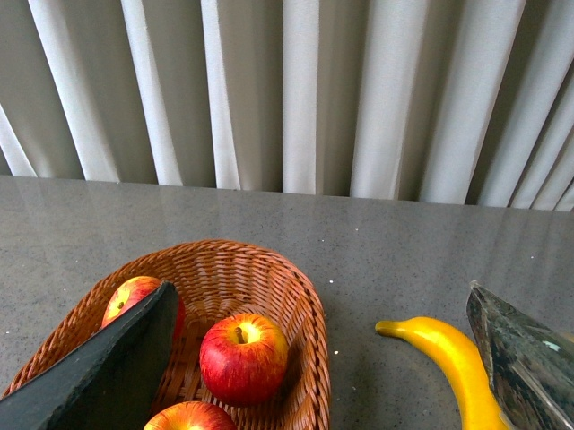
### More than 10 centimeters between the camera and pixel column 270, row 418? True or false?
true

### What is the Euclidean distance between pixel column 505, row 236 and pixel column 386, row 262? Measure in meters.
0.223 meters

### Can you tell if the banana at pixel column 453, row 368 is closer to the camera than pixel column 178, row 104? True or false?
true

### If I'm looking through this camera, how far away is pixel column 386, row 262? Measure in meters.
0.518 meters

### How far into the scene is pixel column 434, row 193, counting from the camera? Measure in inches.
26.9 inches

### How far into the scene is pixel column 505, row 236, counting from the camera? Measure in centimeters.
57.7 centimeters

